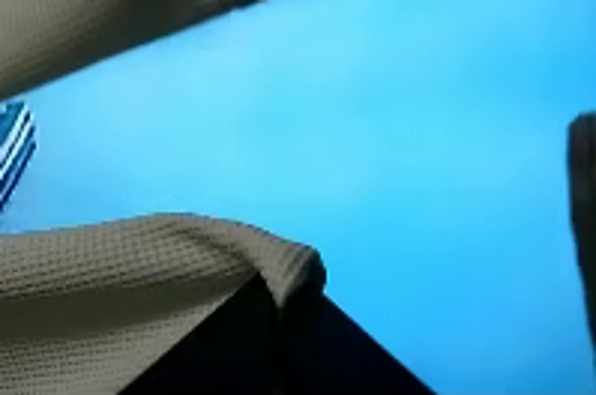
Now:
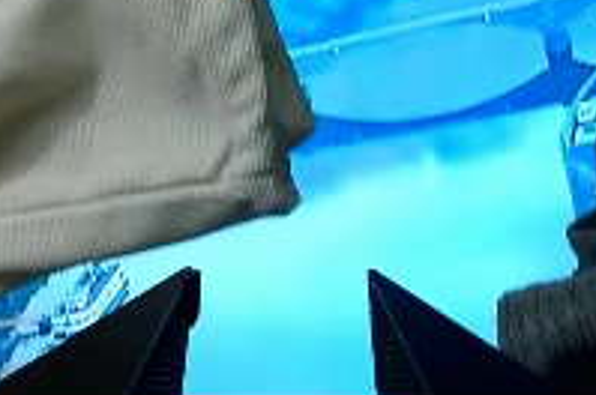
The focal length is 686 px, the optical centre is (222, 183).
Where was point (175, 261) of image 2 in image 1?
[64, 128]
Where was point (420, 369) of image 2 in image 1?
on the gripper
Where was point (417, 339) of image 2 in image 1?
on the gripper
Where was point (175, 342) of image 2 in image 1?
on the gripper
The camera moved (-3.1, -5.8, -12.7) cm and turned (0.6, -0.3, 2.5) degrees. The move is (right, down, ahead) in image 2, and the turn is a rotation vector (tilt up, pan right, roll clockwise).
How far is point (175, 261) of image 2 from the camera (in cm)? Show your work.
In image 1: (64, 128)
Lens distortion: small
Corrected for the turn = (64, 128) rotated by (-0.6, 0.3, -2.5) degrees = (66, 142)
Shift in y = 142 − 261 = -119 px
Pixels from centre = 142 − 183 = -41 px
Depth = (focal length × move down − pixels from centre × move ahead) ÷ shift = (686 × (-5.8) − (-41) × (-12.7)) ÷ (-119) = (-3978.8 − 520.7) ÷ (-119) = -4499.5 ÷ (-119) = 37.8 cm
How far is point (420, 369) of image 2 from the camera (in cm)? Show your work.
In image 1: it moves with the camera, so can't triangulate
Depth ≈ 12.0 cm
